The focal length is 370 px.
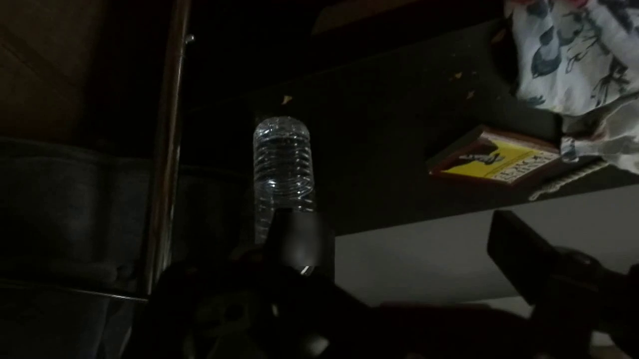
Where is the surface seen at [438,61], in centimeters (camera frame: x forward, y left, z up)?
(34.0, -10.8, 11.2)

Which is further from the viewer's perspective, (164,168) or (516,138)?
(516,138)

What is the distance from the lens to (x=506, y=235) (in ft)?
0.483

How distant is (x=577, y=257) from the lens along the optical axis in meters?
0.117

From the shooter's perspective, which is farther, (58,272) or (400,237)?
(400,237)

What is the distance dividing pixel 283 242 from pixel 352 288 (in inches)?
35.39

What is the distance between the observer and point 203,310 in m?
0.095

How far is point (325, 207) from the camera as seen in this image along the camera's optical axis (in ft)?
2.188

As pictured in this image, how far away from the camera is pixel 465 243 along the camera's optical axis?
0.953 metres

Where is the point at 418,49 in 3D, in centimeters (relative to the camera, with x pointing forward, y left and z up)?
(32.3, -8.5, 11.7)

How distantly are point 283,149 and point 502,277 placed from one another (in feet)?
2.493

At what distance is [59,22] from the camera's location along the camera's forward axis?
51.9 centimetres

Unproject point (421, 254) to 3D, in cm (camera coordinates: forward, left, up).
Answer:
(97.2, -26.4, -19.4)

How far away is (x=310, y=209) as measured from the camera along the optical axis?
387 mm

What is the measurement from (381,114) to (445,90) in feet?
0.234

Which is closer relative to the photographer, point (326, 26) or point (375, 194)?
point (326, 26)

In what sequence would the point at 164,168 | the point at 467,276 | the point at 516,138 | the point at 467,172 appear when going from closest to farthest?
the point at 164,168
the point at 516,138
the point at 467,172
the point at 467,276

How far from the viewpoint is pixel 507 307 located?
84.4 centimetres

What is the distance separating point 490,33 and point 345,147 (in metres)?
0.216

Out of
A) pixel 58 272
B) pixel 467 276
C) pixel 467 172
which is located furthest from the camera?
pixel 467 276

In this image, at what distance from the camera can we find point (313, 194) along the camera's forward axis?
39.9cm

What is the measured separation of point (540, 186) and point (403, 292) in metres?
0.447

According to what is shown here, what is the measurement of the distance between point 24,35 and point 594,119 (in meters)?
0.664
